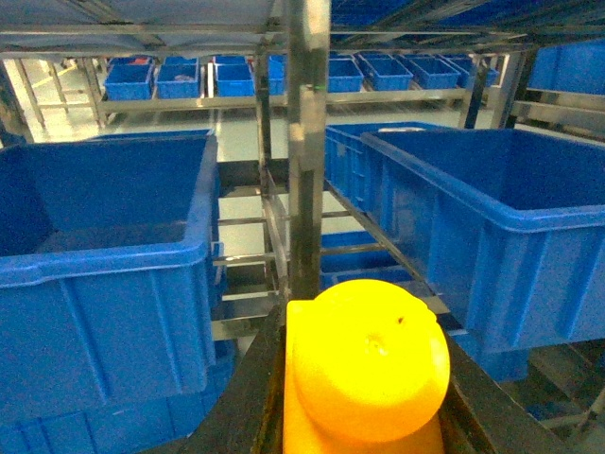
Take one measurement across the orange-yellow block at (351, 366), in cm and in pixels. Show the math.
Actual size: about 3.1 cm
Edge pixels: (285, 366), (450, 366)
Apparent size = 450 - 285 = 165 px
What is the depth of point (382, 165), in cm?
69.1
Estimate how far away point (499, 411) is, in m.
0.065
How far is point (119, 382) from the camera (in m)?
0.348
